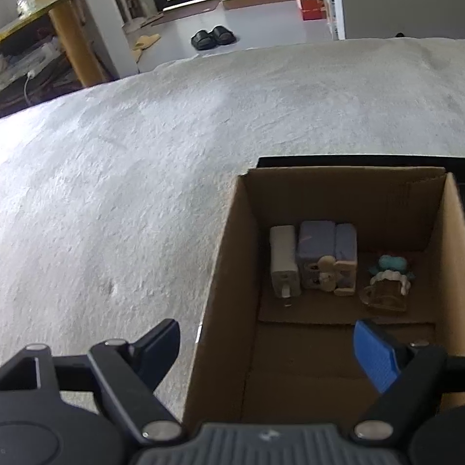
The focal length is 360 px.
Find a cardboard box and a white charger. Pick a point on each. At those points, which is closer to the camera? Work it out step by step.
Cardboard box: pixel (220, 284), depth ≈ 22.2 cm
White charger: pixel (285, 267), depth ≈ 27.5 cm
Depths: 22.2 < 27.5
Closer to the camera: cardboard box
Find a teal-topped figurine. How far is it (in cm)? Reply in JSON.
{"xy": [387, 287], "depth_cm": 26.9}
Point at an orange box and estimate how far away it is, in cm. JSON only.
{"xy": [312, 2], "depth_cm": 190.2}
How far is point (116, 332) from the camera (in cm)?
32.3
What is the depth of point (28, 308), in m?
0.363
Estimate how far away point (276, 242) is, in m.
0.292
